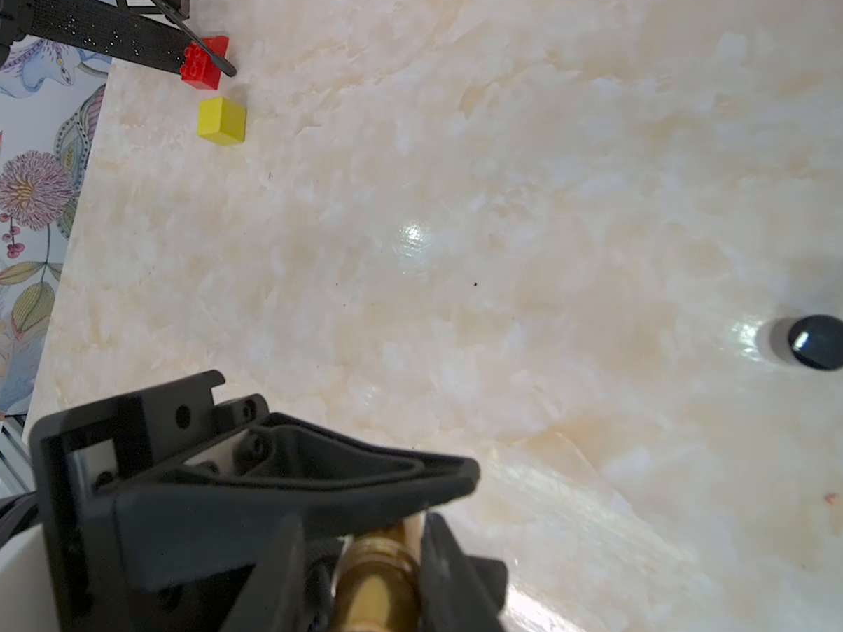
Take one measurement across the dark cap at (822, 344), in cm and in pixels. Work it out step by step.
Physical size ≈ 2.0 cm
Edges: (819, 369), (826, 315)
Apparent size = sqrt((826 - 819)^2 + (369 - 315)^2) = 54 px
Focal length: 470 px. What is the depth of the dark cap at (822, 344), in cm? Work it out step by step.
Depth = focal length * physical size / apparent size = 470 * 2.0 / 54 = 17.4 cm
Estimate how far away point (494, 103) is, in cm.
30.0
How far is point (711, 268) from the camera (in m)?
0.232
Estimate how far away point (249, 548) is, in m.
0.104
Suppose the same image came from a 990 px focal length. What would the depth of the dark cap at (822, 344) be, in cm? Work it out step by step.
Depth = focal length * physical size / apparent size = 990 * 2.0 / 54 = 36.7 cm
